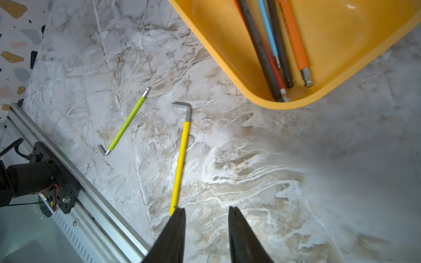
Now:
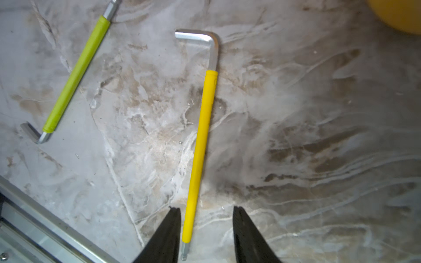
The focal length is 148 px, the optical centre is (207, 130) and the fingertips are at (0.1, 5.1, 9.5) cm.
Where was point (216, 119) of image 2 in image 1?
[189, 145]
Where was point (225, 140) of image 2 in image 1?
[194, 156]
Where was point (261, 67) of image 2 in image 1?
[210, 120]
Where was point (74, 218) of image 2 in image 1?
[115, 200]
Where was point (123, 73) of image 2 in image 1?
[148, 121]
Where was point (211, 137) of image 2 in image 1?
[187, 154]
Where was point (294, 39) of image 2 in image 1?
[224, 107]
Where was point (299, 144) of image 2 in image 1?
[229, 159]
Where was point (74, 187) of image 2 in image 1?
[117, 181]
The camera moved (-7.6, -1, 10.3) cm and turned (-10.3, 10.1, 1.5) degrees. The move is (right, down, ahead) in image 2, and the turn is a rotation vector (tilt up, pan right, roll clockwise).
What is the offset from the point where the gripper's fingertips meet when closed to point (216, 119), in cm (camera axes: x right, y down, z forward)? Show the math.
In image 1: (189, 145)
Lens distortion: small
Without the rotation = (189, 145) rotated by (10.3, -10.1, -1.5) degrees = (162, 119)
Disparity in x = 162 − 216 = -54 px
Pixels from centre = 162 − 207 = -45 px
Depth = (focal length × move right − pixels from centre × move ahead) ÷ disparity = (148 × (-7.6) − (-45) × 10.3) ÷ (-54) = (-1124.8 − (-463.5)) ÷ (-54) = -661.3 ÷ (-54) = 12.2 cm
Right of the camera = (x − centre x) × depth ÷ focal length = (216 − 207) × 12.2 ÷ 148 = 0.7 cm
Down from the camera = (y − centre y) × depth ÷ focal length = (119 − 130) × 12.2 ÷ 148 = -0.9 cm
Offset = (right, down, depth) − fingertips = (0.7, -0.9, 12.2) − (0.1, 5.1, 9.5) = (0.6, -6.0, 2.7) cm
Would closing now pinch that exact spot? no
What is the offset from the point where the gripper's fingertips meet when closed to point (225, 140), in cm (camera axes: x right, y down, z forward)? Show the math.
In image 1: (194, 156)
Lens distortion: small
Without the rotation = (194, 156) rotated by (10.3, -10.1, -1.5) degrees = (168, 130)
Disparity in x = 168 − 225 = -57 px
Pixels from centre = 168 − 207 = -39 px
Depth = (focal length × move right − pixels from centre × move ahead) ÷ disparity = (148 × (-7.6) − (-39) × 10.3) ÷ (-57) = (-1124.8 − (-401.7)) ÷ (-57) = -723.1 ÷ (-57) = 12.7 cm
Right of the camera ≈ 1.6 cm
Down from the camera ≈ 0.7 cm
Offset = (right, down, depth) − fingertips = (1.6, 0.7, 12.7) − (0.1, 5.1, 9.5) = (1.5, -4.4, 3.2) cm
Would closing now pinch that exact spot? no
